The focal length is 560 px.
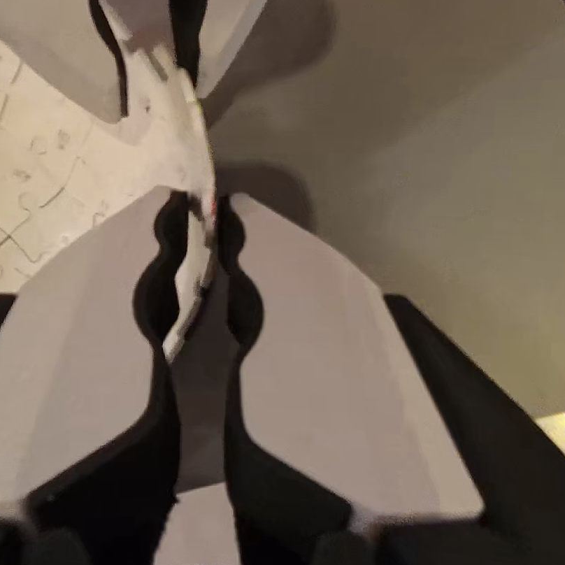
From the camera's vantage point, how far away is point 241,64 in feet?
0.56

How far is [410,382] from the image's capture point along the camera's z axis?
3.29 inches

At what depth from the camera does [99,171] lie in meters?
0.16

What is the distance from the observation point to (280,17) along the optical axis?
0.17 metres

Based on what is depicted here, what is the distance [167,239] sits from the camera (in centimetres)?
11.0

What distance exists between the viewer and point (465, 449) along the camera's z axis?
0.248ft

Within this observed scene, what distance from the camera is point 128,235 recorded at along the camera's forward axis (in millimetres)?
104

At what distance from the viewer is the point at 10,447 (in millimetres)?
66
